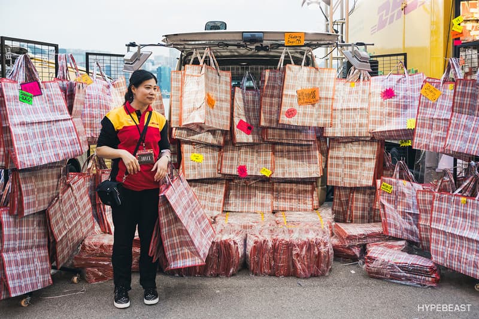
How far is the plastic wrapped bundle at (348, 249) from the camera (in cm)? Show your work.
Edges: (330, 241), (364, 251)
Actual size ≈ 35.5 cm
Size in pixels = √((364 - 330)² + (251 - 241)²) = 35 px
Focal length ≈ 410 px
Depth = focal length × actual size / size in pixels = 410 × 35.5 / 35 = 415.9 cm
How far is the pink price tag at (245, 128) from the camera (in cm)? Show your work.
Edges: (237, 123), (252, 131)
Actual size ≈ 20.1 cm
Size in pixels = √((252 - 237)² + (131 - 123)²) = 17 px
Depth = focal length × actual size / size in pixels = 410 × 20.1 / 17 = 484.8 cm
